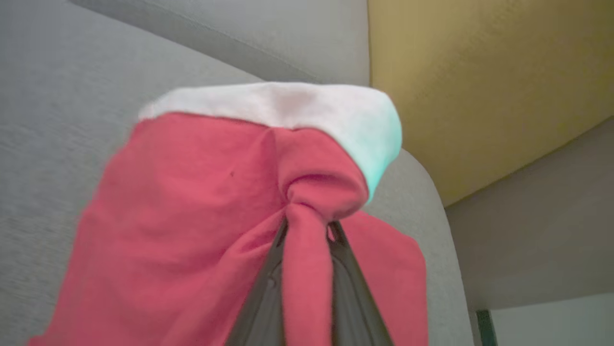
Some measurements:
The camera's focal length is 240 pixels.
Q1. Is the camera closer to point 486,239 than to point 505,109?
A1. no

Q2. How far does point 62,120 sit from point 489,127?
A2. Roughly 0.531 metres.

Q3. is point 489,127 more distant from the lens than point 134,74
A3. yes

